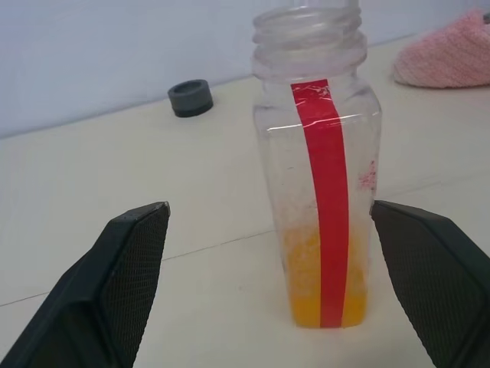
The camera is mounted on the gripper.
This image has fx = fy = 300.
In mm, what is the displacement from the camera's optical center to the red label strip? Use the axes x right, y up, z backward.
24, 23, -102
